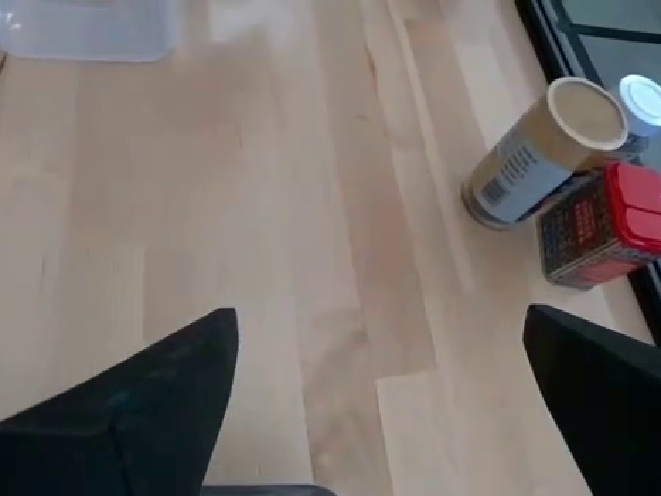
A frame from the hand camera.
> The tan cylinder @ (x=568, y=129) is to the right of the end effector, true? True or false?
true
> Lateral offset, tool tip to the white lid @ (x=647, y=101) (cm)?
right 20.7
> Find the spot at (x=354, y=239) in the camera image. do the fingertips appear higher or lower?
lower
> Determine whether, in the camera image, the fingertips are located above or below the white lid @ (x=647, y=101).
below
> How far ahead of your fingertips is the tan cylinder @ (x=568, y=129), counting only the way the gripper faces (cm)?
19.3
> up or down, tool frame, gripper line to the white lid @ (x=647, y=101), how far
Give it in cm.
up 4.4
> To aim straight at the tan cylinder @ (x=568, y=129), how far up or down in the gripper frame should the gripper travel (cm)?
up 2.9
